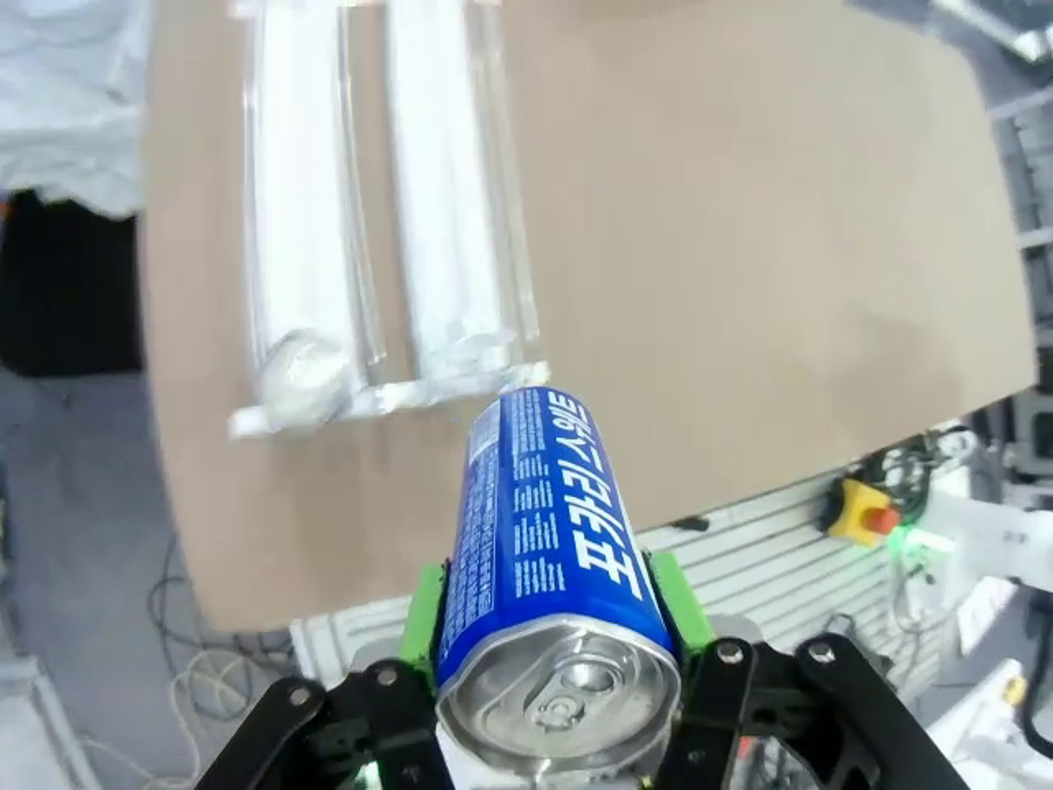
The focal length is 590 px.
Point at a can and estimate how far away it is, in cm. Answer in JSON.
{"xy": [556, 675], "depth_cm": 10.4}
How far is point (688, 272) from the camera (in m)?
0.527
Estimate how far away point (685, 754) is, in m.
0.078
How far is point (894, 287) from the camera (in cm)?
62.0
